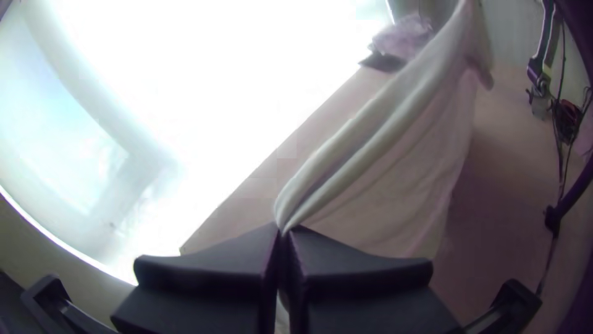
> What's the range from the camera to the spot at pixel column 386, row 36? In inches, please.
21.3 inches
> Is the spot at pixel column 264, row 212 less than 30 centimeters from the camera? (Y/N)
N
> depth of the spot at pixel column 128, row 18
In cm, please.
35.6 centimeters
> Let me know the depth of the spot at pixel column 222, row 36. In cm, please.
53.8 centimeters
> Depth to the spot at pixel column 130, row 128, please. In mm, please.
499 millimeters
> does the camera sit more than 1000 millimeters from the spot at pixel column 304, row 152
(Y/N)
N
